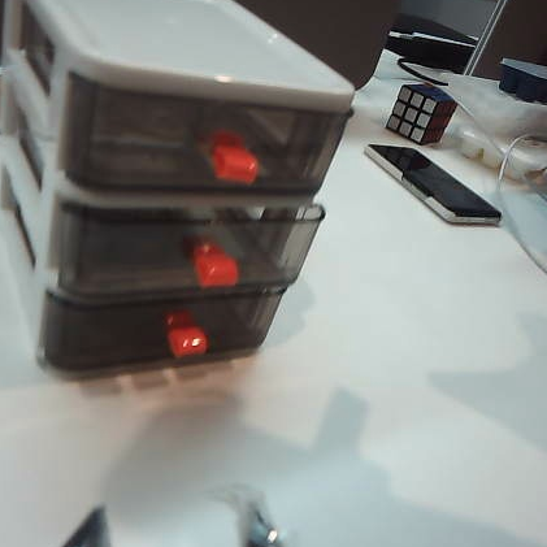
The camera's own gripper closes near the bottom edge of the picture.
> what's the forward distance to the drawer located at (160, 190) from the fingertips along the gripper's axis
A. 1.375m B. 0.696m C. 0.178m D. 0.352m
C
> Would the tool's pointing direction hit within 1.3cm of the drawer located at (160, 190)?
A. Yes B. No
B
